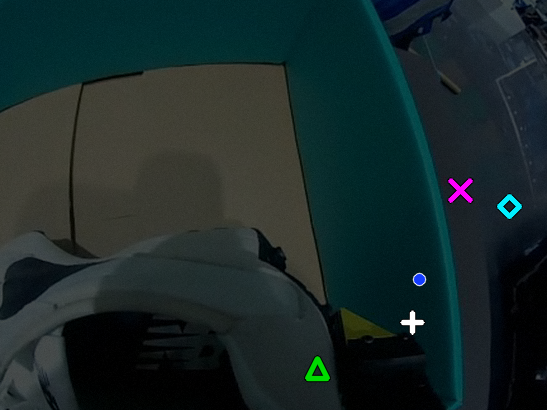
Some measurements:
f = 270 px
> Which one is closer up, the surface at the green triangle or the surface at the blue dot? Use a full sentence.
Of the surface at the green triangle and the surface at the blue dot, the shallower in depth is the surface at the green triangle.
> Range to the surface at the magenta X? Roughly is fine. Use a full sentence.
The camera is separated from the surface at the magenta X by 308 mm.
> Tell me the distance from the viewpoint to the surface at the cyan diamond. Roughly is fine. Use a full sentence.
Along the camera's viewing axis, the surface at the cyan diamond is 1581 mm out.
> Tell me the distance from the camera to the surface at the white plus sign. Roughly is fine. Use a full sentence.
The surface at the white plus sign is at a depth of 119 mm.
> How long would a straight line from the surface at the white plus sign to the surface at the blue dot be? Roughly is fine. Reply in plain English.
Straight-line distance, the surface at the white plus sign to the surface at the blue dot: 27 mm.
